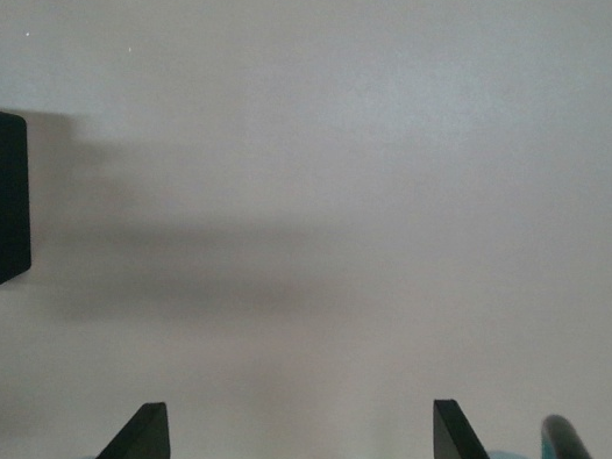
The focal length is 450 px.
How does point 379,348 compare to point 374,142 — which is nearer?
point 374,142

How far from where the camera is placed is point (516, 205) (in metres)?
0.612

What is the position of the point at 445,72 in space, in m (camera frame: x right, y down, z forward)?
(0.185, -0.208, 0.593)

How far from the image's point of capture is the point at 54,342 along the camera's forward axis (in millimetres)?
706

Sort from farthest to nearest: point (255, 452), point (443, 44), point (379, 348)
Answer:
1. point (255, 452)
2. point (379, 348)
3. point (443, 44)

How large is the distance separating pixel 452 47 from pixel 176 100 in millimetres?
376

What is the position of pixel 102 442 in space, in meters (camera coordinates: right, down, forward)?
(-0.327, 0.344, 0.728)

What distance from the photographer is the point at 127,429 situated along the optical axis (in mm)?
133

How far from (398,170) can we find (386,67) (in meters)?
0.136

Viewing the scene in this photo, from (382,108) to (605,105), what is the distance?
298mm

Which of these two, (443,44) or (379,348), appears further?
(379,348)

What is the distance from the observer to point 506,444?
671mm

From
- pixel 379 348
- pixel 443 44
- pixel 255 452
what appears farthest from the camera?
pixel 255 452

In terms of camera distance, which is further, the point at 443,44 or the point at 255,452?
the point at 255,452

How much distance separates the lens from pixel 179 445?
718mm

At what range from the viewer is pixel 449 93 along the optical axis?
59.7 cm

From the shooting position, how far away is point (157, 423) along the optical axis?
0.459ft

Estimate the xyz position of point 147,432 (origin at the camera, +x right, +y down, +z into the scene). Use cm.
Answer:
(-4.6, 6.0, 13.2)

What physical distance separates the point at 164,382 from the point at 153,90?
435 mm

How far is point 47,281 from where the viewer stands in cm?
69.1

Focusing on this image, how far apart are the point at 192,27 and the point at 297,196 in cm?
26.4

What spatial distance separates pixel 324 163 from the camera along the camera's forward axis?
626 millimetres

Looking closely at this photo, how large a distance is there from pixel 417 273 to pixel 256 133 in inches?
11.83
